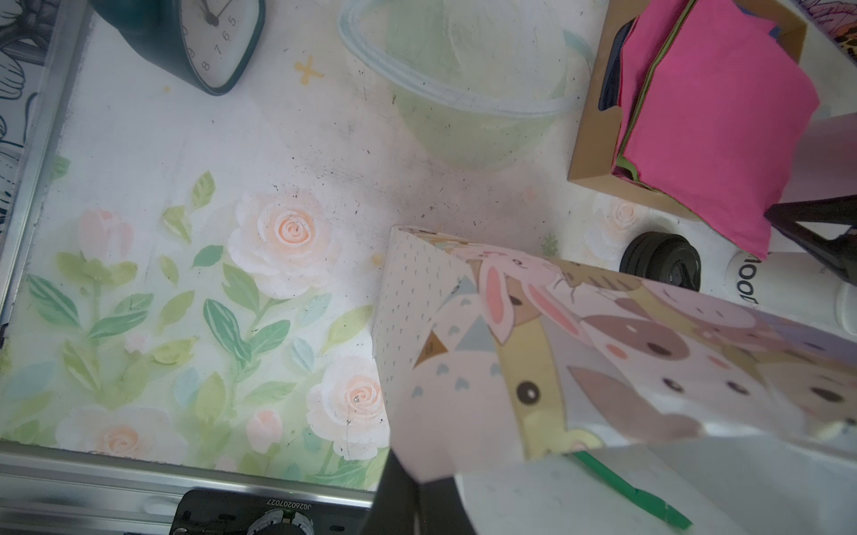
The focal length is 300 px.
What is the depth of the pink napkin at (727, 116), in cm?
30.6
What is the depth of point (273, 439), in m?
0.30
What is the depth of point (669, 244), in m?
0.35
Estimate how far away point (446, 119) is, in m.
0.30
